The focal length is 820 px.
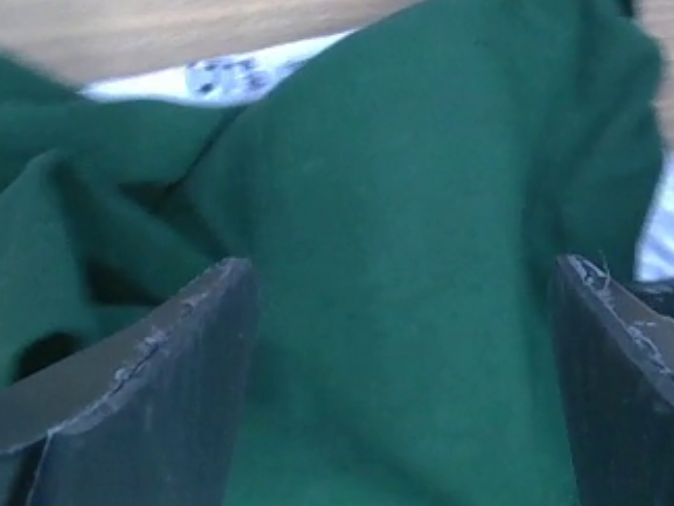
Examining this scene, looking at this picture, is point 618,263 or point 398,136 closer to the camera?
point 398,136

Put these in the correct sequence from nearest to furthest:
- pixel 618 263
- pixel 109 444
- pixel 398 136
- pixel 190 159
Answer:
pixel 109 444, pixel 190 159, pixel 398 136, pixel 618 263

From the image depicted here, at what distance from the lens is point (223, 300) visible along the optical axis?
12.9 centimetres

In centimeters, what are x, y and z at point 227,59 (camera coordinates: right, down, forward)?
(-3.0, -5.3, 22.2)

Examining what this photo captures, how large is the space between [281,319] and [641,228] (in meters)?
0.12

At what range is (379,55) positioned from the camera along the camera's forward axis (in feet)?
0.73

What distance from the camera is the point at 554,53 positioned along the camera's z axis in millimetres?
249

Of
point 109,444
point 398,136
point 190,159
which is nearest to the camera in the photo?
point 109,444

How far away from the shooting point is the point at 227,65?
22.0cm

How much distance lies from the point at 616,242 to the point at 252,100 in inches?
4.78

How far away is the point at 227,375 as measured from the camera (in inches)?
5.31

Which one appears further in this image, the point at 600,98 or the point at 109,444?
the point at 600,98

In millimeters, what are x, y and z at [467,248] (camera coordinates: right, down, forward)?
(38, -1, 235)

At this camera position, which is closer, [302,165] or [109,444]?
[109,444]

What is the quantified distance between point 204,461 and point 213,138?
107 millimetres

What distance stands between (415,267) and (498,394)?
1.72 inches

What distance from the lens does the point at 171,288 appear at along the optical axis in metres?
0.19

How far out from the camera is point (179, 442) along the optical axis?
0.356 feet

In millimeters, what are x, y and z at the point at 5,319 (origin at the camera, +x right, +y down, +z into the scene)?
(-56, 11, 144)

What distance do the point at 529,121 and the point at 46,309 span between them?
0.16 m

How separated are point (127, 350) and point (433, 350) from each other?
0.442ft

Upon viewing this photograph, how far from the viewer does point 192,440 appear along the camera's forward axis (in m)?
0.11

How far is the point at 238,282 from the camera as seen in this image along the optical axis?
0.459 feet
